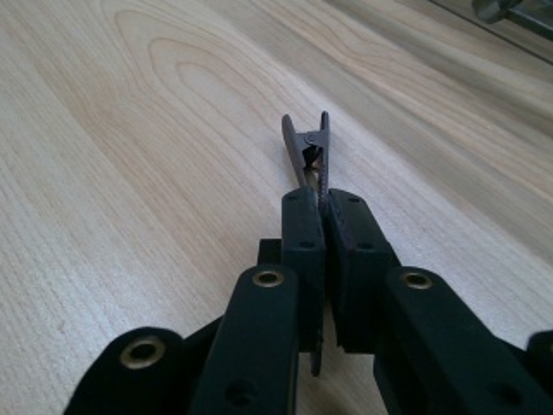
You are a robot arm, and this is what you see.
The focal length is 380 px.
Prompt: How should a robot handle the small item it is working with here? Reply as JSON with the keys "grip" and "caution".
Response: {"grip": "hold it firmly but gently between the fingertips", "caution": "avoid squeezing the two handles together unless it is meant to open"}

Prompt: Estimate, in the real 3D scene, the distance from pixel column 71, row 344 to the small dark metal clip at column 310, row 149.
Response: My estimate is 8.7 centimetres.

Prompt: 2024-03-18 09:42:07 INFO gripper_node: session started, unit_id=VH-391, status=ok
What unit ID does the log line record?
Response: The log line records the unit ID VH-391.

Prompt: Range to pixel column 144, row 28?
Response: Its depth is about 17.0 centimetres.

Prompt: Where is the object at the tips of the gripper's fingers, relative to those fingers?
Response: Between the fingertips

Prompt: For this image, determine the depth of pixel column 71, row 344.
Response: The depth is 10.4 centimetres.

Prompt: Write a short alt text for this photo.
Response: A black robotic gripper holds a small dark metal clip above a light wood-grain surface.

Prompt: Estimate the camera's range to the small dark metal clip at column 310, row 149.
Response: It's roughly 11.4 centimetres from the lens.

